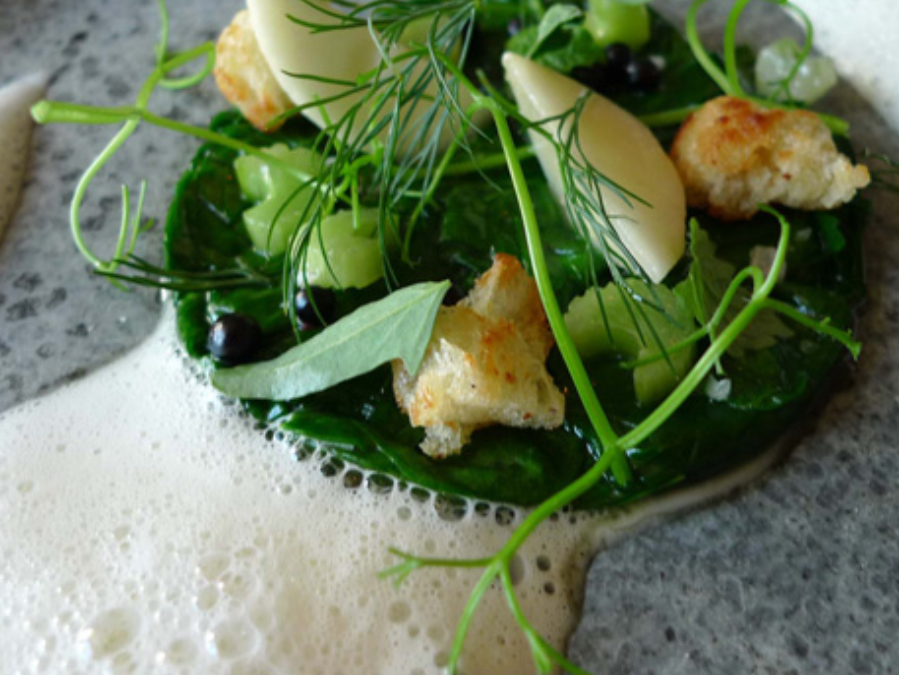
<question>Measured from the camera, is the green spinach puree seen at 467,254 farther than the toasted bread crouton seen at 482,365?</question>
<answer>Yep</answer>
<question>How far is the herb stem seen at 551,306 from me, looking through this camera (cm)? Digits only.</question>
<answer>16.4</answer>
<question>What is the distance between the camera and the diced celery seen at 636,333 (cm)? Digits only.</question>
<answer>17.3</answer>
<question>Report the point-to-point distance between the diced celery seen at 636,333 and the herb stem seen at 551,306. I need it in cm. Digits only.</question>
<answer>1.4</answer>
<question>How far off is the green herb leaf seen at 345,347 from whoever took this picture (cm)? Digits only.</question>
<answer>16.8</answer>
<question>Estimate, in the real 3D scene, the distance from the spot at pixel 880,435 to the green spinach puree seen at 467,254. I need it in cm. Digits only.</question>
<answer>5.6</answer>
